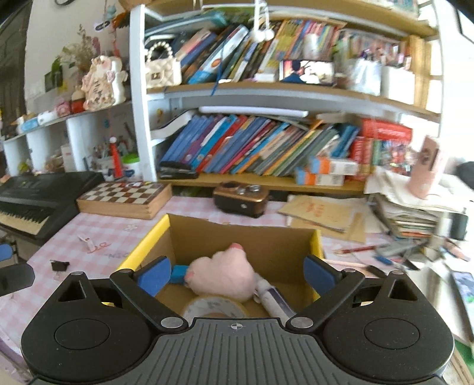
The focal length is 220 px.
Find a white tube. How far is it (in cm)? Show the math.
Position in the image: (274, 301)
Edges: (262, 306), (278, 291)
Size in pixels = sqrt((278 - 262)**2 + (306 - 291)**2) = 22 px
Real size ~ 3.1 cm
Distance from the camera = focal length * real size / size in pixels = 220 * 3.1 / 22 = 31.0 cm
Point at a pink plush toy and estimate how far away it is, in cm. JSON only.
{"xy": [222, 277], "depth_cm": 29.2}
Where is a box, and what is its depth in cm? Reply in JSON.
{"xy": [237, 237], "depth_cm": 33.0}
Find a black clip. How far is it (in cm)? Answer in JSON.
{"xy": [59, 265], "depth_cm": 35.0}
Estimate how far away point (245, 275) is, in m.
0.29
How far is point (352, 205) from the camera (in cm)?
57.6
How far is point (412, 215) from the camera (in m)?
0.41
